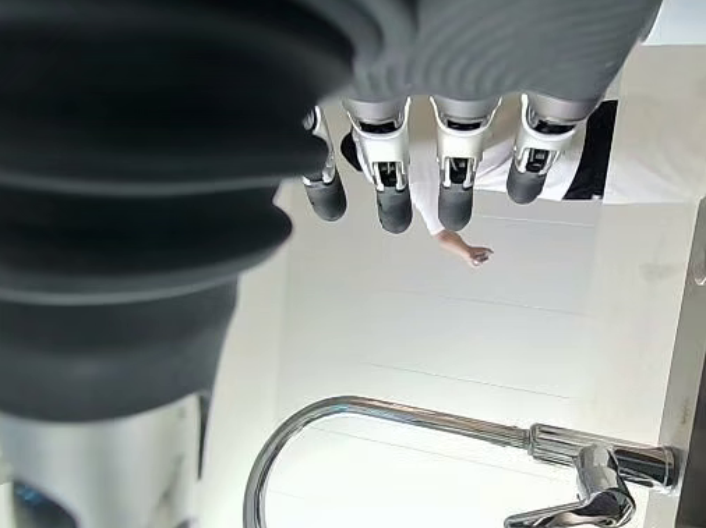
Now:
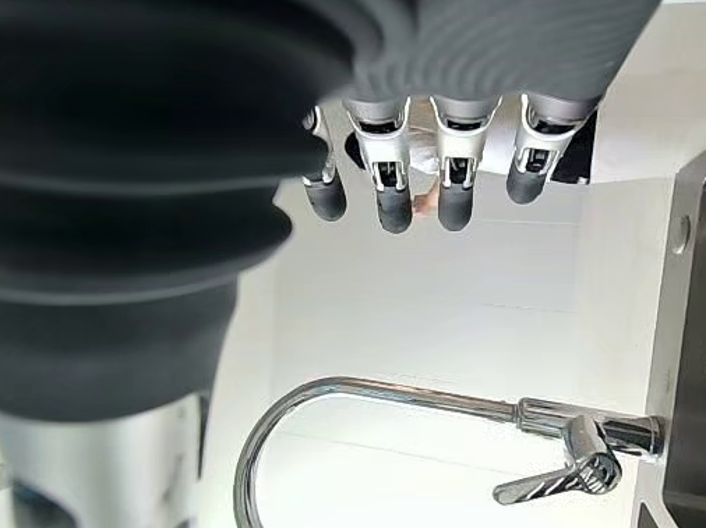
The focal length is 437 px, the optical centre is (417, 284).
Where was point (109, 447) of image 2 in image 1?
on the gripper
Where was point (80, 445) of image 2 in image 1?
on the gripper
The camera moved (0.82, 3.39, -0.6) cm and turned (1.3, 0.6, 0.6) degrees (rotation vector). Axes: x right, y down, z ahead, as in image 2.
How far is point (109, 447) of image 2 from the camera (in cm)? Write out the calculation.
Same point in image 1: it moves with the camera, so can't triangulate
Depth ~ 5.9 cm
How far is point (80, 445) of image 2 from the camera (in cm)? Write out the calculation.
Same point in image 1: it moves with the camera, so can't triangulate
Depth ~ 5.7 cm
